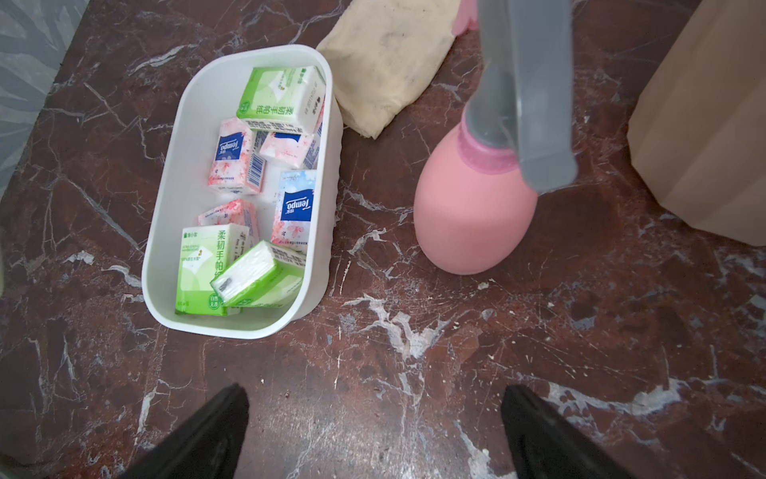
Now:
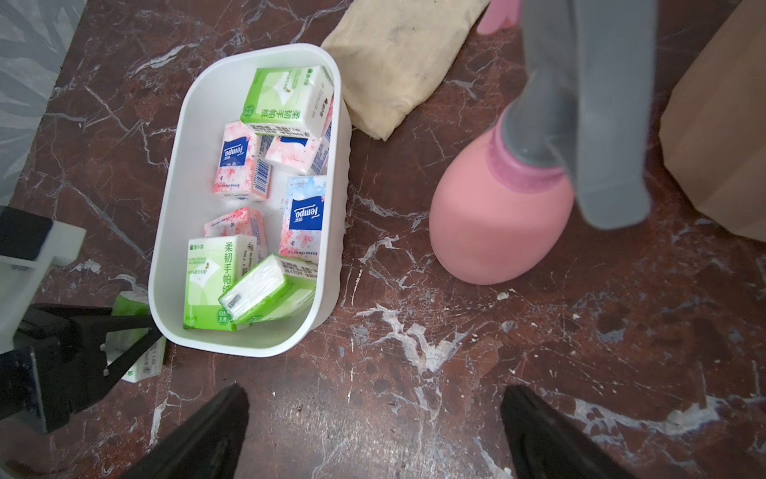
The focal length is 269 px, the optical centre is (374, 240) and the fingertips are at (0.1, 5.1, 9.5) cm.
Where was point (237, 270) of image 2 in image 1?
[230, 257]
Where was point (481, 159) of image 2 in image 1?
[452, 145]
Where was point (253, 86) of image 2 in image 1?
[249, 84]
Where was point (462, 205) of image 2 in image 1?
[438, 191]
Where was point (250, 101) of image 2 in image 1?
[246, 97]
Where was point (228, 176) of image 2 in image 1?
[223, 169]
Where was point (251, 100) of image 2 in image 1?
[247, 97]
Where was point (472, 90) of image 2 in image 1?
[458, 93]
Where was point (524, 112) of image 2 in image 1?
[482, 97]
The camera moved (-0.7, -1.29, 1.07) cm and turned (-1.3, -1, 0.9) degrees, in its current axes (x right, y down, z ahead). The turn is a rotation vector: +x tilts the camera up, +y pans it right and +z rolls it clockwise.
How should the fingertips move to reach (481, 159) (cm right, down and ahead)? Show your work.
Match in image 1: (452, 145)
Lens distortion: small
With the camera's turn undone = (452, 145) rotated by (1.3, 1, -0.9) degrees = (456, 136)
Shift in x = 456 - 481 = -25 px
Pixels from centre = 456 - 374 = 82 px
Depth = (focal length · move right - pixels from centre · move ahead) / shift = (269 · (-0.7) - 82 · 1.07) / (-25) = (-188.3 - 87.74) / (-25) = -276.04 / (-25) = 11.0 cm
Right of the camera ≈ 4.4 cm
Down from the camera ≈ -3.1 cm
Offset = (right, down, depth) - fingertips = (4.4, -3.1, 11.0) - (0.1, 5.1, 9.5) = (4.3, -8.2, 1.5) cm
Between the fingers? no
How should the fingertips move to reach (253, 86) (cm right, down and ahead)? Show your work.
Match in image 1: (249, 84)
Lens distortion: small
With the camera's turn undone = (249, 84) rotated by (1.3, 1, -0.9) degrees = (251, 79)
Shift in y = 79 - 86 = -7 px, too small to triangulate
Estimated depth ≈ 25.2 cm
Right of the camera ≈ -11.3 cm
Down from the camera ≈ -13.5 cm
Offset = (right, down, depth) - fingertips = (-11.3, -13.5, 25.2) - (0.1, 5.1, 9.5) = (-11.4, -18.6, 15.7) cm
Between the fingers? no
